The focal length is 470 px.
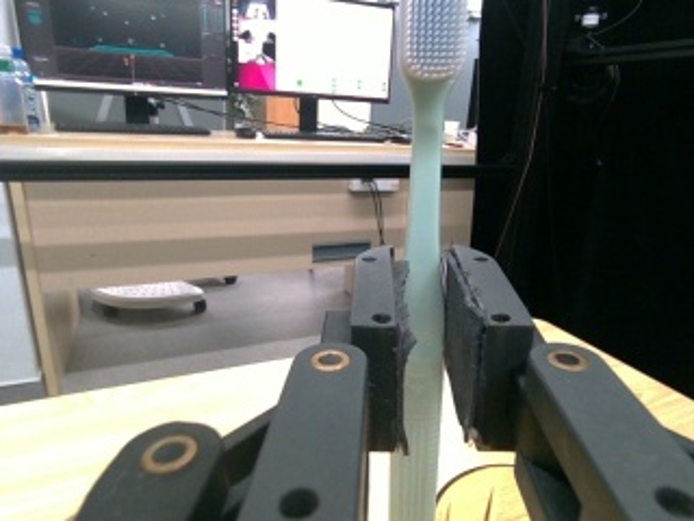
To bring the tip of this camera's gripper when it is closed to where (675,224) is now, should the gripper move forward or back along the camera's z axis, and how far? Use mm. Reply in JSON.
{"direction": "forward", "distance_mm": 1055}

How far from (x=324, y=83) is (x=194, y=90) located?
0.471 m

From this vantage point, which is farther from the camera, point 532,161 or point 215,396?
point 532,161

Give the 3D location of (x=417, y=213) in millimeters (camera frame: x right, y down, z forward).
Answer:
(16, -11, 105)

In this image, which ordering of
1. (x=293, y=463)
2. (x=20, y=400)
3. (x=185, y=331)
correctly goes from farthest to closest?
(x=185, y=331)
(x=20, y=400)
(x=293, y=463)

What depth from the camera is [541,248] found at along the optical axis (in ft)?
4.906

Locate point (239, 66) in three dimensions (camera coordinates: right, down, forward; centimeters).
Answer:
(-37.9, -69.0, 168.3)

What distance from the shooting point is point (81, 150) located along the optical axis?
3.760 ft

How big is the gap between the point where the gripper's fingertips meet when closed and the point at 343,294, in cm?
221.0

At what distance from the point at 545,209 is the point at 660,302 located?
417 mm

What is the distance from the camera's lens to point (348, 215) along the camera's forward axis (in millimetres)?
1603

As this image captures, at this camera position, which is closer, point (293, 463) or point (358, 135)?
point (293, 463)

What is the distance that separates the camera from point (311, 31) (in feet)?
5.612

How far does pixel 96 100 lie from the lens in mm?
1745

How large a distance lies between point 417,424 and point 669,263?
1.366 metres

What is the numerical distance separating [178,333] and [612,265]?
1.549m

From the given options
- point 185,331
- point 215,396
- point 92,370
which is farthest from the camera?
point 185,331

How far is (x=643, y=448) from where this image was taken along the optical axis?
53mm

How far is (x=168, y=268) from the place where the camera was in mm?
1453

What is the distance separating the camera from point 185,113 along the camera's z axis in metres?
1.809

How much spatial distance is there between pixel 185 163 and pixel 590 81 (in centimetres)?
112.7

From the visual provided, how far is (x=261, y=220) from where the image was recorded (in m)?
1.504

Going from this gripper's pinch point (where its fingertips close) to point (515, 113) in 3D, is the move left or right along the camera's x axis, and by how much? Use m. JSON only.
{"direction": "right", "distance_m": 0.487}

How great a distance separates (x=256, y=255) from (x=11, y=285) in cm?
65.3

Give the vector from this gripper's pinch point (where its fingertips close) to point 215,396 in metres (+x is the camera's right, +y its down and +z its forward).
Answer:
(-0.130, 0.112, 0.304)

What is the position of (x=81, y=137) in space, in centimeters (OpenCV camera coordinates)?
(-71.1, -32.9, 128.9)

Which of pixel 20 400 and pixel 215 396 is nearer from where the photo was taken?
pixel 215 396
